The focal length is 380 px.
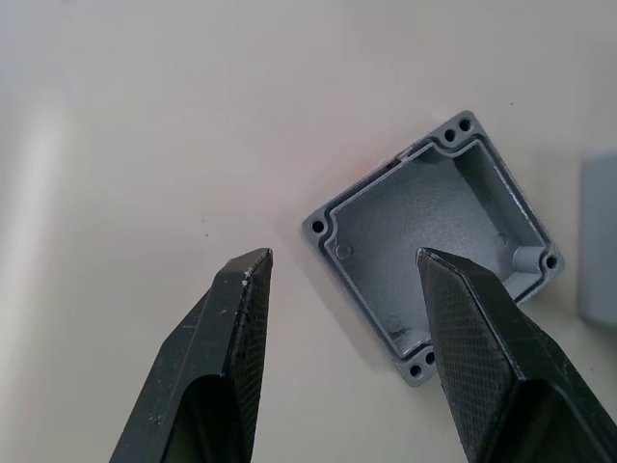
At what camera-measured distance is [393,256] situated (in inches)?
5.89

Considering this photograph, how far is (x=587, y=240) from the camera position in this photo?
15.9cm

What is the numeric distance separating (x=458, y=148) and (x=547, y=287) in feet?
0.236

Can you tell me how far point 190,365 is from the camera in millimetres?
59

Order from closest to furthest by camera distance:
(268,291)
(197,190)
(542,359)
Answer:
(542,359), (268,291), (197,190)

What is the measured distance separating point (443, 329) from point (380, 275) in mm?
66

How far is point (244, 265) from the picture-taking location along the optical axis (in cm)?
8.3

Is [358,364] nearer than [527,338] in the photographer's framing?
No

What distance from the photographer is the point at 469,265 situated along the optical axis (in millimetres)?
82

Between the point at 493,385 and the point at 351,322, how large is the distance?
0.083 meters

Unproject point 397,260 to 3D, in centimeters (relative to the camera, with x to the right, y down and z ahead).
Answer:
(3.5, 1.2, 15.0)

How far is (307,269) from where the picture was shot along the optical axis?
0.467 feet

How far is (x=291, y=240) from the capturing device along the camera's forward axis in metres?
0.142

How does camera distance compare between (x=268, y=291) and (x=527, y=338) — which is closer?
(x=527, y=338)

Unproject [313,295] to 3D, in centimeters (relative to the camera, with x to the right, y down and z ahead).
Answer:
(0.2, 2.4, 14.2)

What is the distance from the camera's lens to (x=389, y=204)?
0.492 feet

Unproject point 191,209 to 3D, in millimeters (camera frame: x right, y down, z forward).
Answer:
(-43, -7, 139)

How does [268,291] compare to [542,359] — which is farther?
[268,291]

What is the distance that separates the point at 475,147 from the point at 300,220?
0.235 ft

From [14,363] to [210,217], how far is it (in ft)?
0.272

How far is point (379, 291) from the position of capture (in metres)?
0.148

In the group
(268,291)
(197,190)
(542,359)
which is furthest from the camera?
(197,190)
